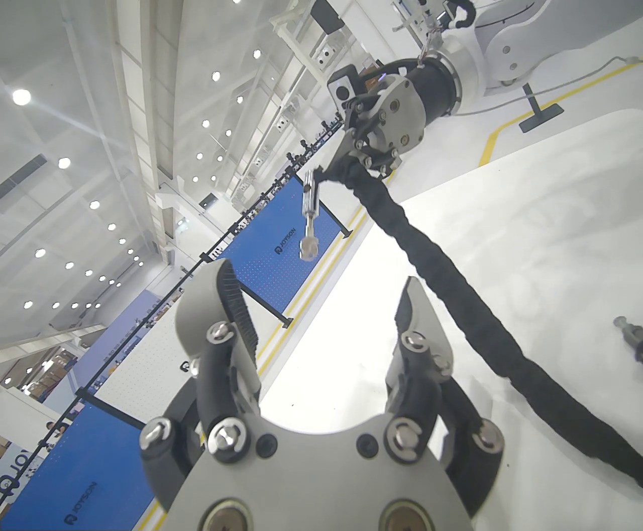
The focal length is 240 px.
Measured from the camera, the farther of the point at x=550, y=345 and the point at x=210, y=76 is the point at x=210, y=76.
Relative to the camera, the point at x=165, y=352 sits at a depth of 7ft.
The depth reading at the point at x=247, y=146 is 20ft.
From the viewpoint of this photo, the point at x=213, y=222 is 20ft away.
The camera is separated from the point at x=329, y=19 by 10ft.
